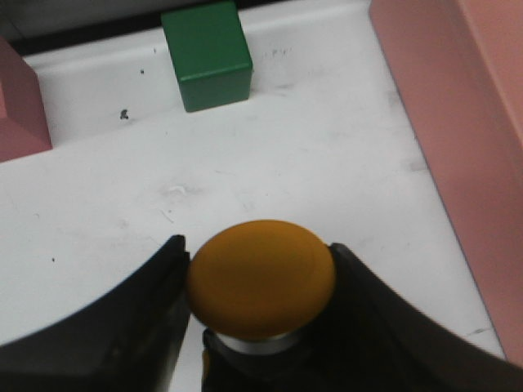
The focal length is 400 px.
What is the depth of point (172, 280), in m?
0.10
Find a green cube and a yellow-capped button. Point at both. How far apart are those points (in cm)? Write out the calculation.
Green cube: at (204, 34), depth ~ 25.6 cm
Yellow-capped button: at (260, 278), depth ~ 10.0 cm
Difference in the image plane ~ 12.2 cm
Depth difference = 25.6 - 10.0 = 15.6 cm
Distance = sqrt(difference in the image plane**2 + depth difference**2) = sqrt(12.2**2 + 15.6**2) = 19.8 cm
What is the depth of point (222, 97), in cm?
28.5
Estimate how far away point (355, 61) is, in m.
0.32
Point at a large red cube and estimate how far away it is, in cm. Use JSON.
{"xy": [24, 132], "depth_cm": 24.6}
